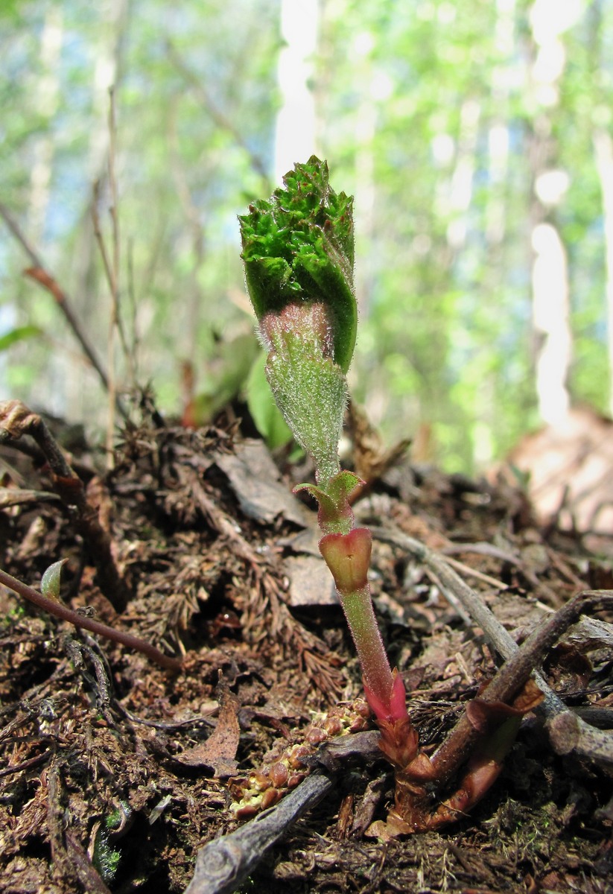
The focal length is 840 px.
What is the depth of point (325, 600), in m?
0.139
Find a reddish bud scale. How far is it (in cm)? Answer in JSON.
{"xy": [348, 558], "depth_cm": 10.2}
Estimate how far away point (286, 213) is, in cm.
10.5
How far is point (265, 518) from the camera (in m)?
0.155
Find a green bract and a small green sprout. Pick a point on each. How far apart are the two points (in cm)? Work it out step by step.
Green bract: pixel (303, 252), depth ~ 10.4 cm
Small green sprout: pixel (319, 384), depth ~ 11.0 cm
Offset in the image plane ~ 1.6 cm
Depth offset = 11.0 - 10.4 = 0.6 cm
Total distance = sqrt(offset in the image plane**2 + depth offset**2) = sqrt(1.6**2 + 0.6**2) = 1.7 cm
